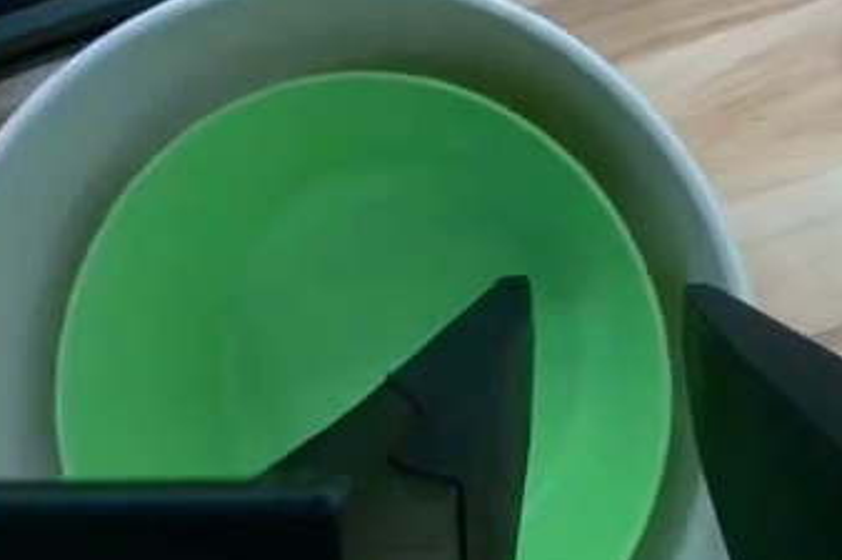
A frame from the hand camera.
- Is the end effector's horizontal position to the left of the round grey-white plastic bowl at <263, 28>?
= No
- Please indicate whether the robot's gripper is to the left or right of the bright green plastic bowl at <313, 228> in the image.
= right
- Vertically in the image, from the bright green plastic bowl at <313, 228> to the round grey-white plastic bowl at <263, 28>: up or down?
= up
